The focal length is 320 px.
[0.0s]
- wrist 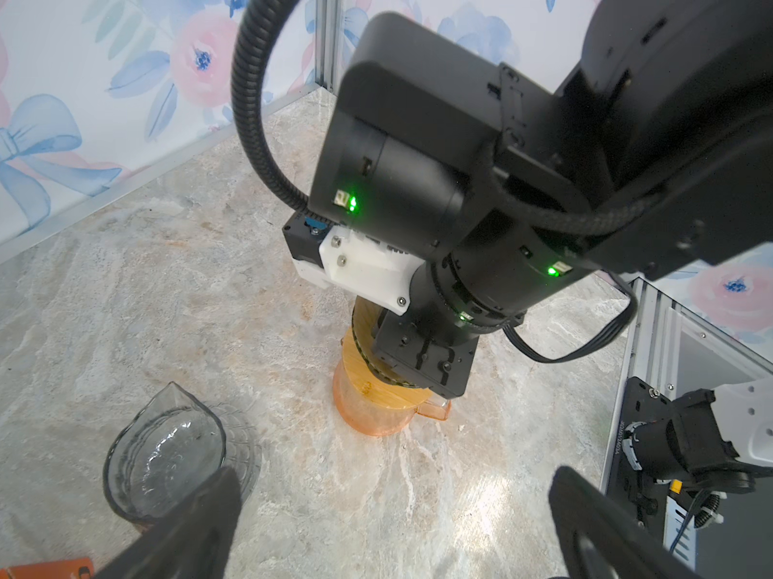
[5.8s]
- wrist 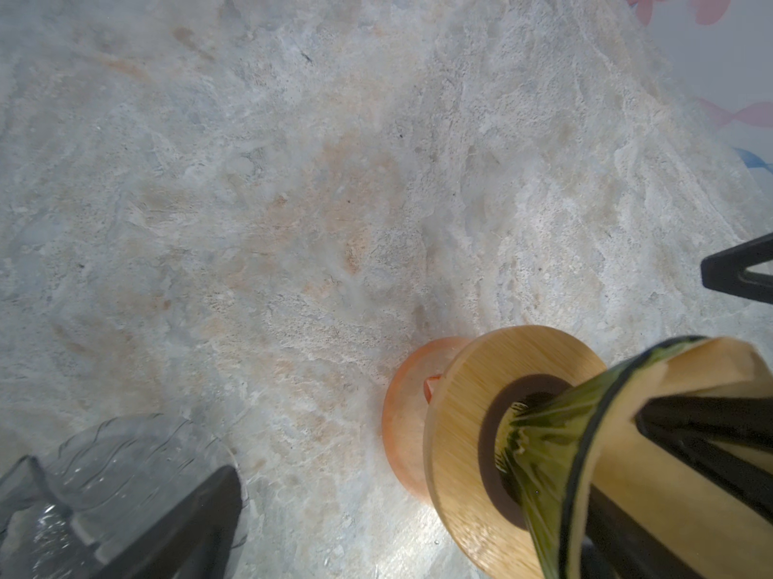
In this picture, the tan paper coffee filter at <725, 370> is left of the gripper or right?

right

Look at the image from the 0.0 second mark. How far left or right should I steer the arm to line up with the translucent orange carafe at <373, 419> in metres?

left by 0.02

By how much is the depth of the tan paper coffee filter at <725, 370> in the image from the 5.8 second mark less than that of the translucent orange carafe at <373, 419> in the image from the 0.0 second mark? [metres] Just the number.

0.23

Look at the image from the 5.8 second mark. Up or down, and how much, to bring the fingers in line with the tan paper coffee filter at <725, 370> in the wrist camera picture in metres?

up by 0.03

